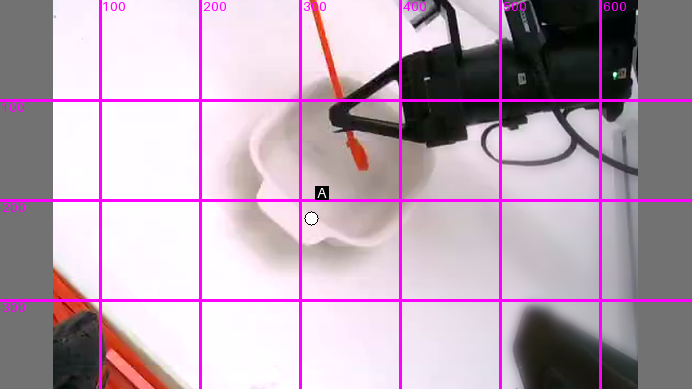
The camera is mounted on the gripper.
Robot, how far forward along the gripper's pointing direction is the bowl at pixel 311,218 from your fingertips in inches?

about 7.7 inches

